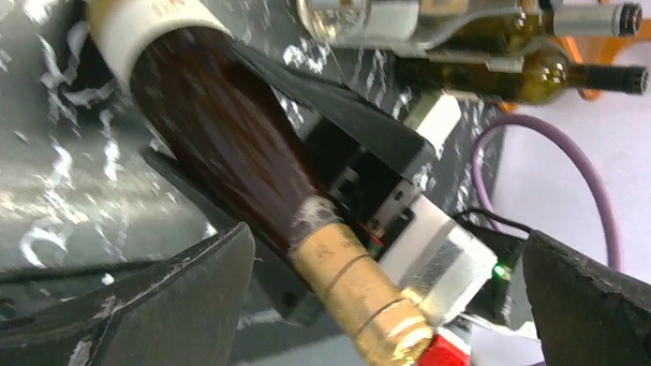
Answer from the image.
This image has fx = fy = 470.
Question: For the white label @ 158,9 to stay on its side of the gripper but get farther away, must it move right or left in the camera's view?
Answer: Left

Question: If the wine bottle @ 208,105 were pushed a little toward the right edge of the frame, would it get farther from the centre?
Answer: No

